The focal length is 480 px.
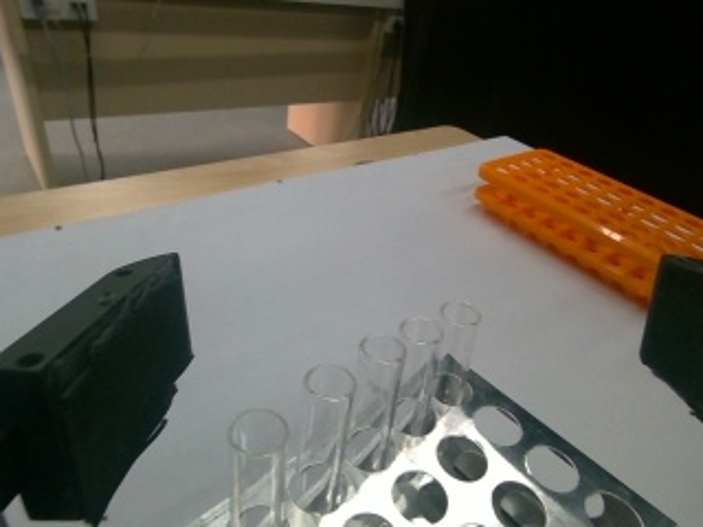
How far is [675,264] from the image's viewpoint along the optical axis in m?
0.085

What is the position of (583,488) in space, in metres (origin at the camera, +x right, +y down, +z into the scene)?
(0.082, 0.080, 0.166)

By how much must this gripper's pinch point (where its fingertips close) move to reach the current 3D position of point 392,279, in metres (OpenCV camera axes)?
(0.019, 0.011, 0.267)

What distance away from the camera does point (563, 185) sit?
46.1 centimetres

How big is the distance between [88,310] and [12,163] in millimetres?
2178

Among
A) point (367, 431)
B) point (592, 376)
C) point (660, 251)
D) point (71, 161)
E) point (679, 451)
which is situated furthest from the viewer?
point (71, 161)

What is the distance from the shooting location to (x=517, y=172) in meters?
0.474

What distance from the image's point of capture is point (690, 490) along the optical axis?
25.5 cm

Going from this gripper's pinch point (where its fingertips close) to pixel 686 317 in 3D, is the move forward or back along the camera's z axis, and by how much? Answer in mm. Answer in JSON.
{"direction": "back", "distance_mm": 29}

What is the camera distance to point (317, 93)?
6.011 feet

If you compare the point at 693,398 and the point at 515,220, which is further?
the point at 515,220

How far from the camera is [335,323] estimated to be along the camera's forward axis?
0.328 meters

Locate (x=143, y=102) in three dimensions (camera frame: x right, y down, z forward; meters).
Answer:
(-0.642, -0.501, 1.490)

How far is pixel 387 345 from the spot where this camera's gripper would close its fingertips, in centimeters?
4.9

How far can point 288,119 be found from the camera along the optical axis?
2459mm

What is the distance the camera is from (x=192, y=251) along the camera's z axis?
37.2 cm

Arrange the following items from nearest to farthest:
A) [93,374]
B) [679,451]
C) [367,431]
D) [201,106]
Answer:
[93,374], [367,431], [679,451], [201,106]

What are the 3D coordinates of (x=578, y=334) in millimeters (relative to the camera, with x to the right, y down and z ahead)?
(171, 54, 353)

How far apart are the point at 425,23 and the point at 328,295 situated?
4.402 ft

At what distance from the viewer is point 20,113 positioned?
1.540 m

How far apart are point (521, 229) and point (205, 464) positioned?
1.183ft

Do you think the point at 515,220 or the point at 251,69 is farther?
the point at 251,69

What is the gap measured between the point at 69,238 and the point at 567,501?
0.366 m

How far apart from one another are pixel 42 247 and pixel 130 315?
33.7cm

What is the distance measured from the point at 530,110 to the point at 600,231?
3.479ft

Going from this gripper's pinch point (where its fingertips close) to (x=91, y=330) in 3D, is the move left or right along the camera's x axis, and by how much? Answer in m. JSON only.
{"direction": "left", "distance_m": 0.049}

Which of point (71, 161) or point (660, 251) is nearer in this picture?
point (660, 251)
